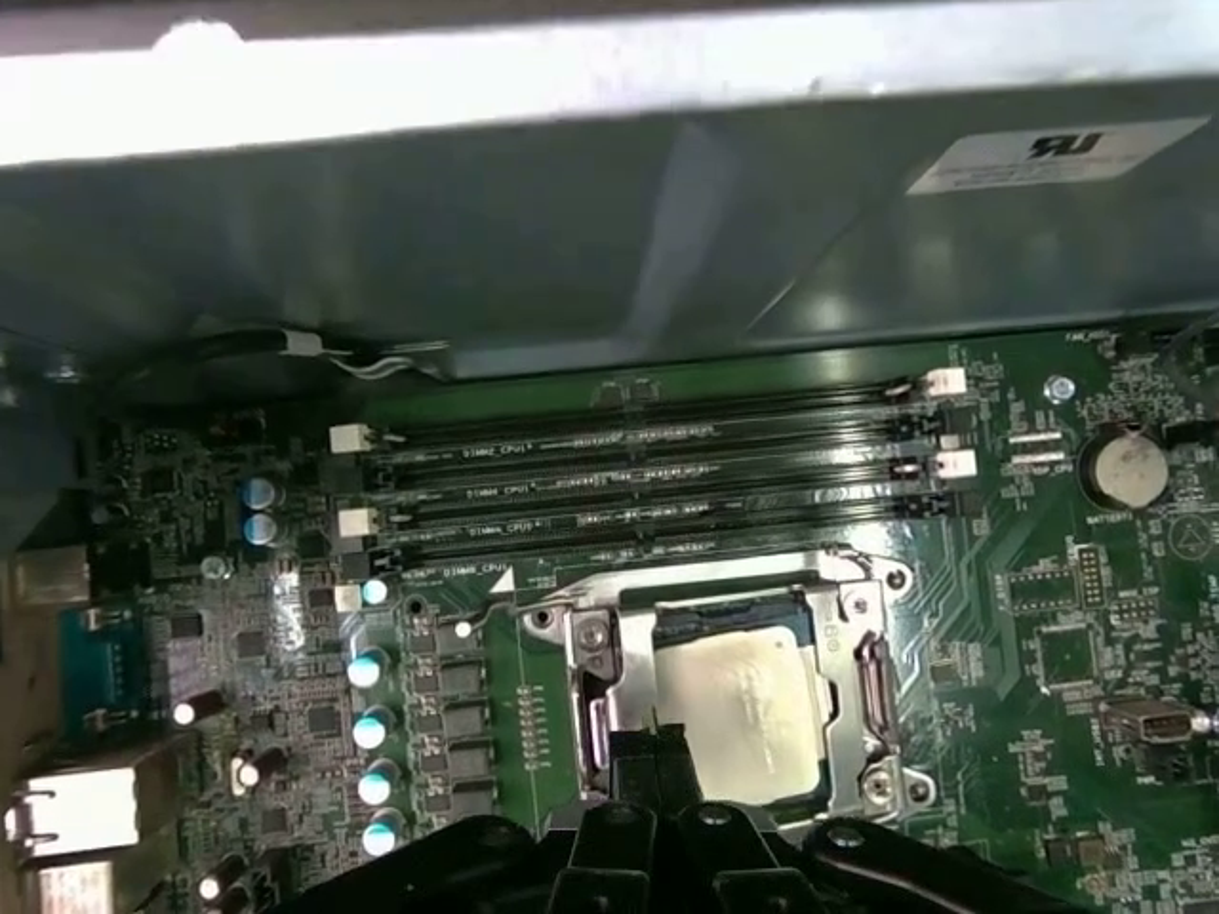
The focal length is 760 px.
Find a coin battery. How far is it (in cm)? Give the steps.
Pixel: (1120, 463)
Endpoints: (1077, 466), (1168, 466)
Apparent span = 1168 - 1077 = 91 px
True span ≈ 2.3 cm
Depth = focal length × true span / apparent span = 760 × 2.3 / 91 = 19.2 cm
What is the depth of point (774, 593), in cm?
19.4
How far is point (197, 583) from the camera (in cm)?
19.3
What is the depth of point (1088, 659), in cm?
20.2
